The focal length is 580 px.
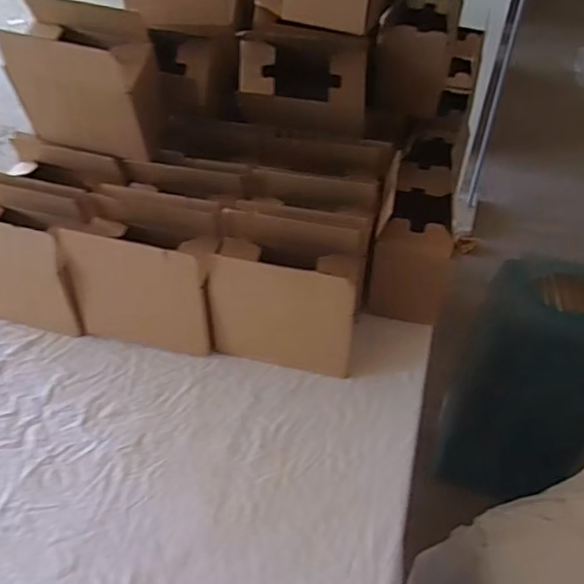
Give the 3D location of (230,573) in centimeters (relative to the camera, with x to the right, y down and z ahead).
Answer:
(-7.8, 35.5, 72.8)

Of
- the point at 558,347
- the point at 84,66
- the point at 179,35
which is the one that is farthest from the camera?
the point at 558,347

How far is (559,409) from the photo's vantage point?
1.356m

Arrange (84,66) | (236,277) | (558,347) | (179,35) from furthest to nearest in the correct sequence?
(558,347), (179,35), (84,66), (236,277)

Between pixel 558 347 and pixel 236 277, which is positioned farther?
pixel 558 347

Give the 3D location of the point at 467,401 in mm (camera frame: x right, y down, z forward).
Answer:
(473, 295, 1555)

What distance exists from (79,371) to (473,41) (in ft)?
4.646

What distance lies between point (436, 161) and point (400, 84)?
0.187 metres

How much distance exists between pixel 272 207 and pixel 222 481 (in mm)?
430

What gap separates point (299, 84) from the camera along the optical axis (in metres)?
1.057

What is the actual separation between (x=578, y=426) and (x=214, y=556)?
95.9cm

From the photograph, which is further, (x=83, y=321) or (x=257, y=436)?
(x=83, y=321)

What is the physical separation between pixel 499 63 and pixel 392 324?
4.995 ft

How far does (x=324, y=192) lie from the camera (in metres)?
1.045

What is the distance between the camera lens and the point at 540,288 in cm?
137.1

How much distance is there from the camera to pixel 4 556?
0.741m

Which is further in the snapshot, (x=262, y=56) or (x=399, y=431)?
(x=262, y=56)

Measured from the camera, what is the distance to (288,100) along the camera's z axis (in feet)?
3.551

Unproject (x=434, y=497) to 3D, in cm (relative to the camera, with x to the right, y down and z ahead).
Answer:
(39.7, 57.5, 161.6)

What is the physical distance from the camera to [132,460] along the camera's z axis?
0.852 m

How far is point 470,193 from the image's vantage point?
2534 mm

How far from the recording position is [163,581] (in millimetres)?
720

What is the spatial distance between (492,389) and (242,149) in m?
0.873
